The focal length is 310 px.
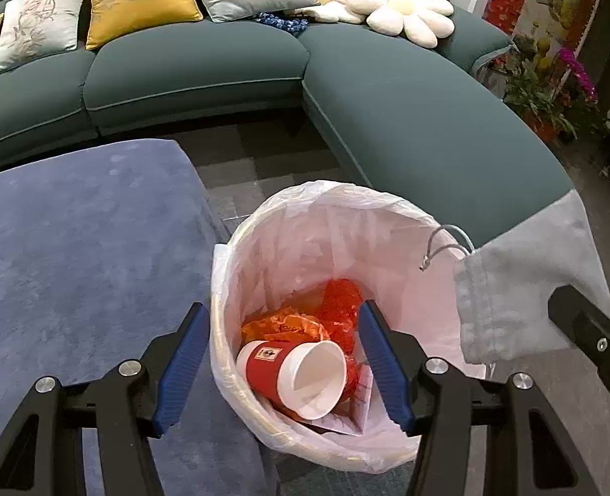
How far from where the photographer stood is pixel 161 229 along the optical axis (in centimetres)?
34.1

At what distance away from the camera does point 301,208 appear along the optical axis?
0.921 ft

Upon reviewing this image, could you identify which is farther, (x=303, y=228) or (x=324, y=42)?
(x=324, y=42)

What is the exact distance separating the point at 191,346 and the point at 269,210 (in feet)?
0.584

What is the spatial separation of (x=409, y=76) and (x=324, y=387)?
2.922 ft

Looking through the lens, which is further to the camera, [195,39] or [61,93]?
[195,39]

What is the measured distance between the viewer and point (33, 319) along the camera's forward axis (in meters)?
0.241

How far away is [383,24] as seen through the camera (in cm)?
99.5

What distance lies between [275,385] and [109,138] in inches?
38.47

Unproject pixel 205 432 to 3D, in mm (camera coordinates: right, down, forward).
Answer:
(-84, 167, 232)

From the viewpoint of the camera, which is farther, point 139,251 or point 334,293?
point 334,293

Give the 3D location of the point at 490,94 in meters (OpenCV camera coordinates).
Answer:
(0.696, -0.543, 0.890)

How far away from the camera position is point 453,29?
1.012 m

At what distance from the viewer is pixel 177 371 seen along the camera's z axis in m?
0.082

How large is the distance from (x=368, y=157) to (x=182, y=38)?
693 mm

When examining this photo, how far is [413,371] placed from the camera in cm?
8.1

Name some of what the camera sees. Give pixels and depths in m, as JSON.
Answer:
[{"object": "lined bin", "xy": [281, 225], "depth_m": 0.284}]

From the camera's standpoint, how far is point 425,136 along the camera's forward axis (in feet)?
2.105
